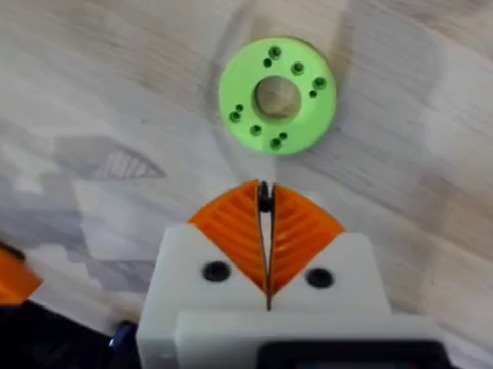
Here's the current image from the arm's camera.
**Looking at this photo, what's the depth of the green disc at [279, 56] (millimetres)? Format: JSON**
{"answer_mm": 272}

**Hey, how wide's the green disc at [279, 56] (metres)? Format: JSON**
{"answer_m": 0.087}

